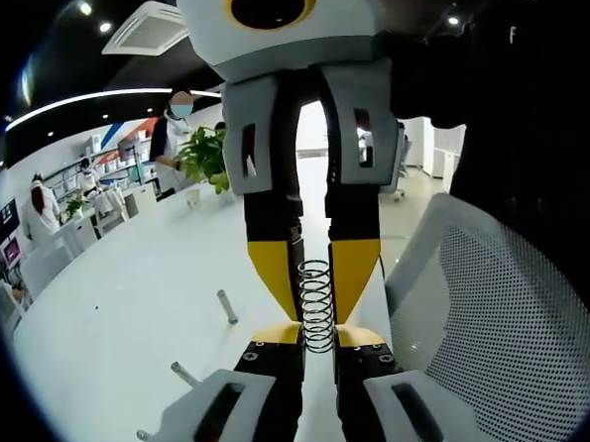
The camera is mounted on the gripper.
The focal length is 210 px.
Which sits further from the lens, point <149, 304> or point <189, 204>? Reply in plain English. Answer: Point <189, 204> is deeper.
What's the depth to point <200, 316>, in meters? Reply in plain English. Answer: Depth: 0.278 m.
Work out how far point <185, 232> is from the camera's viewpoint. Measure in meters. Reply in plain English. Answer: I'd say 0.593 m.
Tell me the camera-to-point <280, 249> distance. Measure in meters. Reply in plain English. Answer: Somewhere near 0.094 m.
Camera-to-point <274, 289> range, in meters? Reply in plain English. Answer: It's about 0.097 m away.
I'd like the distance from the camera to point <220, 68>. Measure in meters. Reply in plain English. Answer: Looks like 0.075 m.
